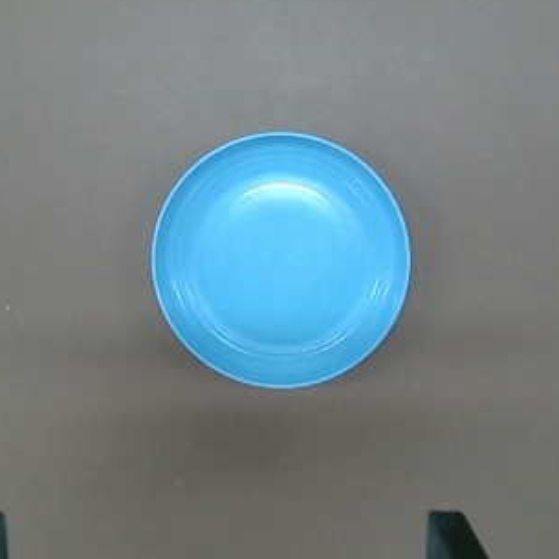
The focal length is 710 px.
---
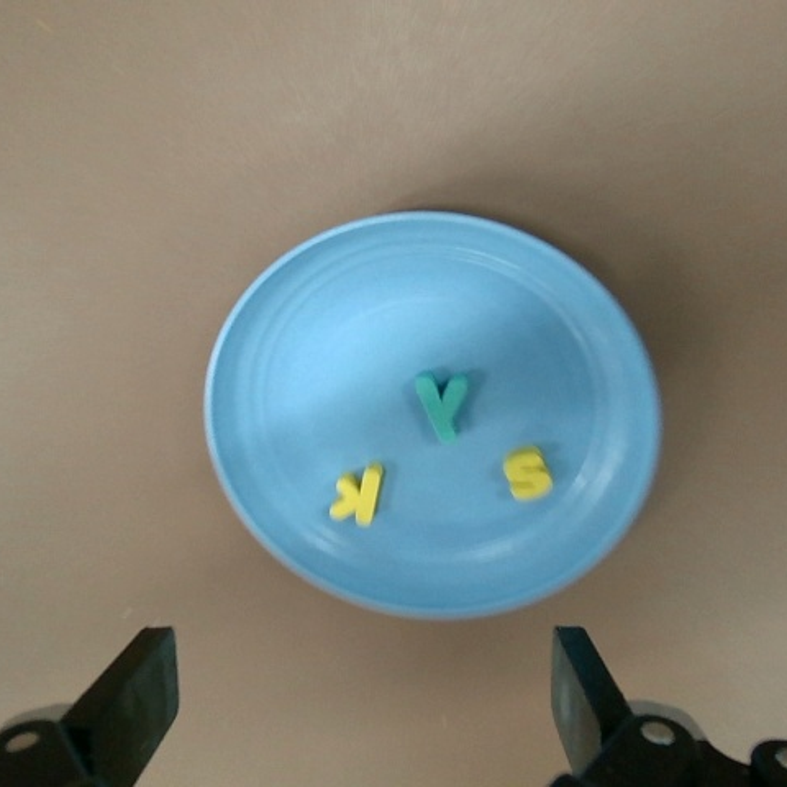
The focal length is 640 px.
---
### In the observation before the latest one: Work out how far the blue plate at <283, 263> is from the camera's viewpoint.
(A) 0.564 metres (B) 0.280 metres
(A) 0.564 metres

